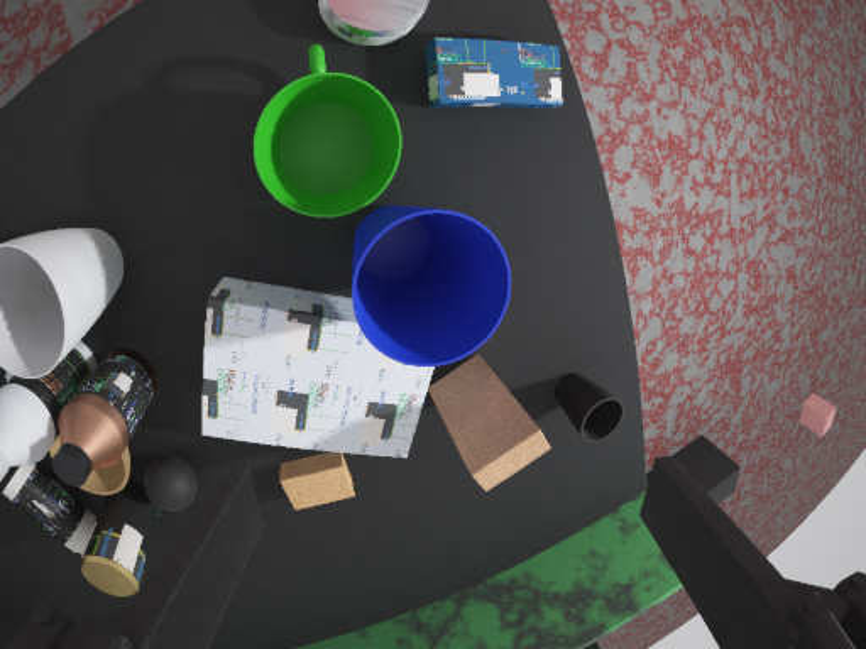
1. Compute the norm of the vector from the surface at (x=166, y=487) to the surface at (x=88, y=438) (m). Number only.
0.128
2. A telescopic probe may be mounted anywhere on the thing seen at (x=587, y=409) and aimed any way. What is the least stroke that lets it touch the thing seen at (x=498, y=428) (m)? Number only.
0.082
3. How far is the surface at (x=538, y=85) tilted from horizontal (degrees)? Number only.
0
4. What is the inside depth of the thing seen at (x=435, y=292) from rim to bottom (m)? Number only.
0.140
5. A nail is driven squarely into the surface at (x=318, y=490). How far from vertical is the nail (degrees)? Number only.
0
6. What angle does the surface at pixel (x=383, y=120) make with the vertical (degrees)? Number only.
6
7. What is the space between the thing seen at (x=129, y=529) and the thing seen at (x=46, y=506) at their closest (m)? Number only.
0.031
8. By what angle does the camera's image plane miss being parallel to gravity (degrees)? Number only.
64
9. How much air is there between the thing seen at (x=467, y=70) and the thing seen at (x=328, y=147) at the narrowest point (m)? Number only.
0.050
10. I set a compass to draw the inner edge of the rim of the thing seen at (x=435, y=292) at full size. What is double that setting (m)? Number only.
0.088
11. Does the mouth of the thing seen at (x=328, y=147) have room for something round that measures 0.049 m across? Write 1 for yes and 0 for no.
1
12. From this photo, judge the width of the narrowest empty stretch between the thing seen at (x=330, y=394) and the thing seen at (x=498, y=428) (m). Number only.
0.024
